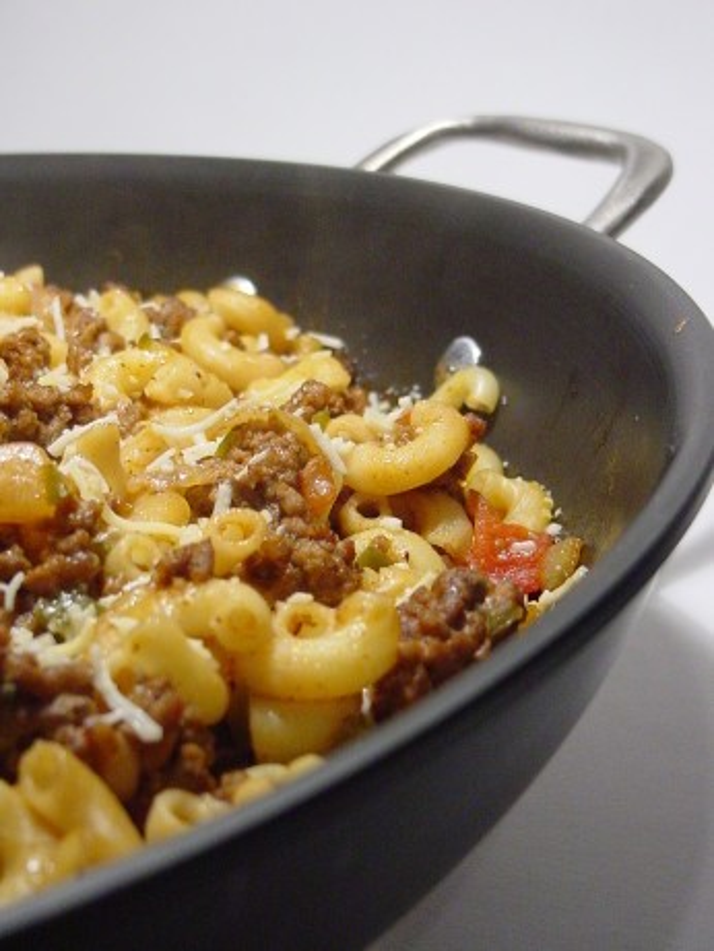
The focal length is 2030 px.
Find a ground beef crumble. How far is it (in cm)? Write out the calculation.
Position in the image: (444, 634)
Edge pixels: (372, 708), (508, 582)
Apparent size = sqrt((508 - 372)^2 + (708 - 582)^2) = 185 px
Physical size ≈ 3.6 cm
Depth = focal length * physical size / apparent size = 2030 * 3.6 / 185 = 39.5 cm
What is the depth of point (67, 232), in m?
0.57
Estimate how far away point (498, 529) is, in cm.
45.1
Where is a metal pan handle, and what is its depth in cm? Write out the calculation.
Position in the image: (552, 137)
Edge pixels: (366, 157), (671, 174)
Apparent size = sqrt((671 - 366)^2 + (174 - 157)^2) = 305 px
Physical size ≈ 7.5 cm
Depth = focal length * physical size / apparent size = 2030 * 7.5 / 305 = 49.9 cm
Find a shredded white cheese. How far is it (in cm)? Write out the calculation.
Position in the image: (124, 704)
Edge pixels: (91, 652), (155, 741)
Apparent size = sqrt((155 - 91)^2 + (741 - 652)^2) = 110 px
Physical size ≈ 1.9 cm
Depth = focal length * physical size / apparent size = 2030 * 1.9 / 110 = 35.1 cm
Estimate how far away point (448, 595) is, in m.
0.40
